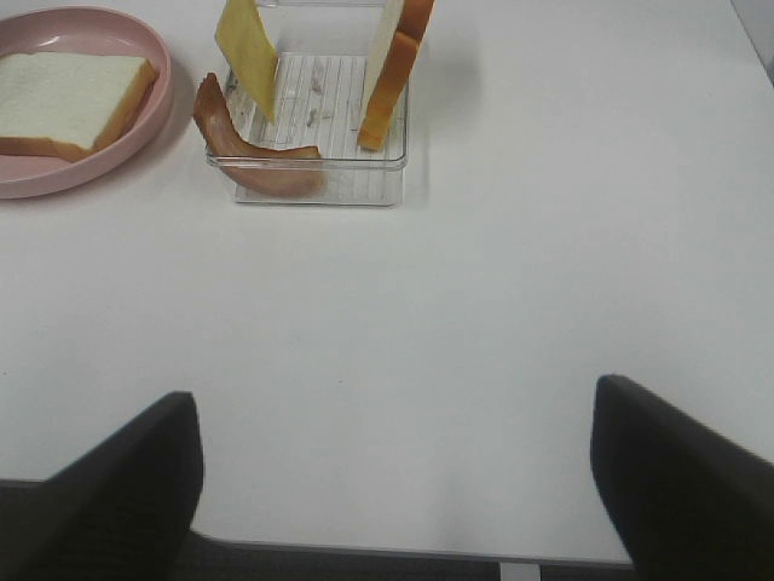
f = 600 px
To get my fingers lined up with the top bread slice at pixel (x=375, y=114), which way and how far do I move sideways?

Left by 0.001 m

I'm trying to aim at the food tray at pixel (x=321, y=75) — tell me the sideways and up/down shift.
(1) right by 0.047 m / down by 0.041 m
(2) left by 0.047 m / up by 0.041 m
(3) right by 0.047 m / up by 0.041 m
(4) left by 0.047 m / down by 0.041 m

(2)

gripper to the cheese at pixel (x=248, y=51) move?? left right up down fwd back
(1) right by 0.097 m / down by 0.061 m / forward by 0.393 m
(2) right by 0.097 m / up by 0.061 m / forward by 0.393 m
(3) left by 0.097 m / up by 0.061 m / forward by 0.393 m
(4) left by 0.097 m / down by 0.061 m / forward by 0.393 m

(3)

Along the approach axis only, how far from the fingertips to the top bread slice at pixel (x=375, y=114)?
(1) 0.639 m
(2) 2.233 m
(3) 0.342 m
(4) 1.195 m

(3)

